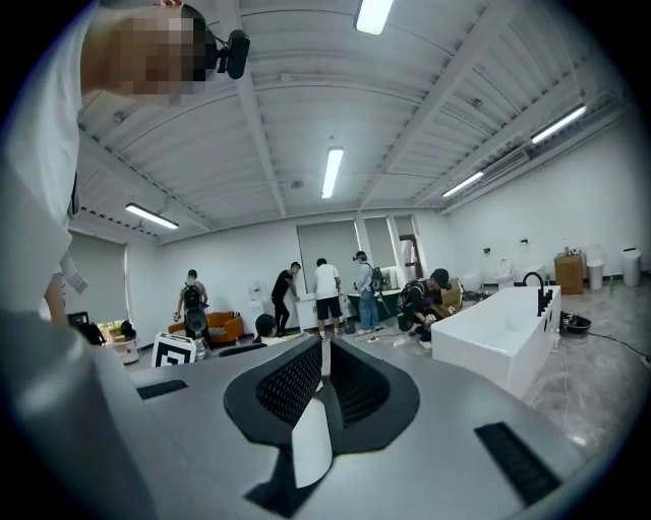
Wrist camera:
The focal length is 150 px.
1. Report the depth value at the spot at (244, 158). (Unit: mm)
1721 mm
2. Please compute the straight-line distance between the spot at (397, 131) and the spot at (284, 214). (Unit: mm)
2658 mm
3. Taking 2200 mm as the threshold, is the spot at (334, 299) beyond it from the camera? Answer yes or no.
yes
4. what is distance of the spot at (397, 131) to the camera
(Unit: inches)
63.7 in
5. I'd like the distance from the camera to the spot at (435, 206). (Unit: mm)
3922 mm
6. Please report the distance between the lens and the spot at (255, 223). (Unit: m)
3.506 m
